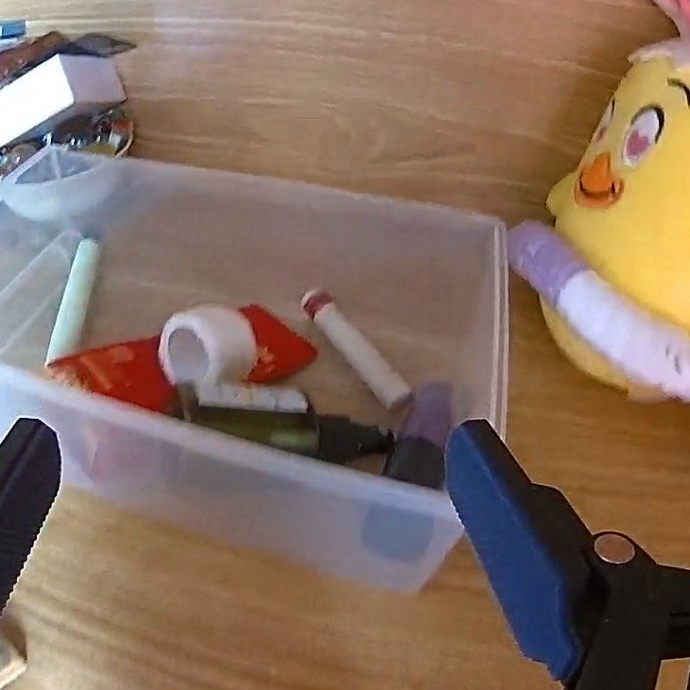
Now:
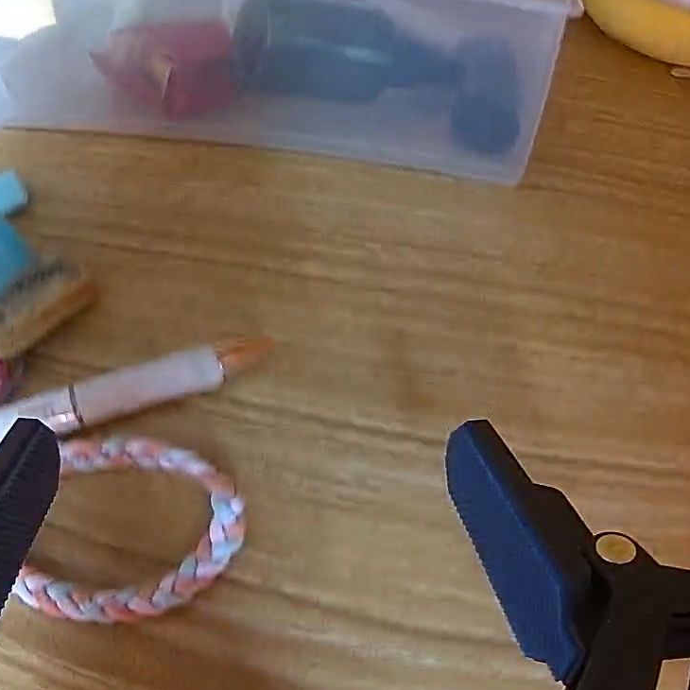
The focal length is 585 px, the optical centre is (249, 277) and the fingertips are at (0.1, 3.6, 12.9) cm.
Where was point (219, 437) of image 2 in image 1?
out of view
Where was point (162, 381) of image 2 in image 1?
out of view
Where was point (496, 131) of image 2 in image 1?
[406, 537]
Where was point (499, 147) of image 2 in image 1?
[404, 555]
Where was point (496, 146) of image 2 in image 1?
[402, 552]
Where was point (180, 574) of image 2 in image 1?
out of view
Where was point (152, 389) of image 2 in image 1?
out of view
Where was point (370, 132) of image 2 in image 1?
[281, 525]
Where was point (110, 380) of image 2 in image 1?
out of view
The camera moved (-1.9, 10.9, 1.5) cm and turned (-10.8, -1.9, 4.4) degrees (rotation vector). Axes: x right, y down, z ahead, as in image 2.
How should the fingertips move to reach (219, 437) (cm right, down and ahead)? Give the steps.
Match in image 1: out of view, so can't triangulate
Depth by eye ≈ 14.5 cm
Right of the camera = (x − centre x) × depth / focal length = (219 − 249) × 14.5 / 585 = -0.7 cm
Down from the camera = (y − centre y) × depth / focal length = (437 − 277) × 14.5 / 585 = 4.0 cm
Offset = (right, down, depth) − fingertips = (-0.7, 4.0, 14.5) − (0.1, 3.6, 12.9) = (-0.8, 0.4, 1.6) cm
Between the fingers? maybe
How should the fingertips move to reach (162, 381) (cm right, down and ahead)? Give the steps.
Match in image 1: out of view, so can't triangulate
Depth by eye ≈ 14.8 cm
Right of the camera = (x − centre x) × depth / focal length = (162 − 249) × 14.8 / 585 = -2.2 cm
Down from the camera = (y − centre y) × depth / focal length = (381 − 277) × 14.8 / 585 = 2.6 cm
Offset = (right, down, depth) − fingertips = (-2.2, 2.6, 14.8) − (0.1, 3.6, 12.9) = (-2.3, -1.0, 1.9) cm
Between the fingers? no
